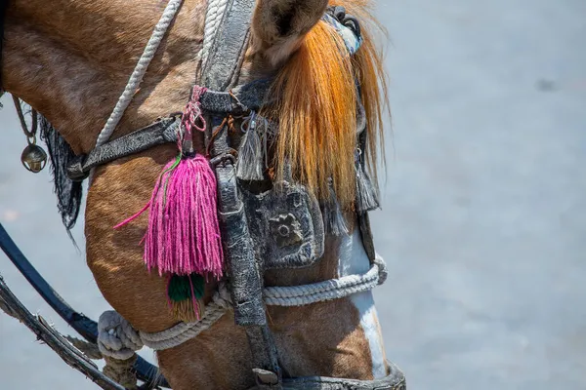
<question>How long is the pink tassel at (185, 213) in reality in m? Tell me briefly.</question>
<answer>Around 0.17 m, longest side.</answer>
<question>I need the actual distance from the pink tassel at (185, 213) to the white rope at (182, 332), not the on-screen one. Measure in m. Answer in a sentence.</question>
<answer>I get 0.13 m.</answer>
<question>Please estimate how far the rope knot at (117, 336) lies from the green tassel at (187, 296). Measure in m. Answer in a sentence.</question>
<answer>The distance is about 0.14 m.</answer>
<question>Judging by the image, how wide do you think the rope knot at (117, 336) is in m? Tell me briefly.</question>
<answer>Roughly 0.04 m.</answer>
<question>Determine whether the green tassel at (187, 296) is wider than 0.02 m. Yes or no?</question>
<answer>yes</answer>
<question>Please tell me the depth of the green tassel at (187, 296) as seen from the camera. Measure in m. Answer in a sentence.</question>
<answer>The camera is 1.25 m from the green tassel at (187, 296).</answer>
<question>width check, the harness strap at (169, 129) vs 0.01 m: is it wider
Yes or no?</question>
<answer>yes</answer>
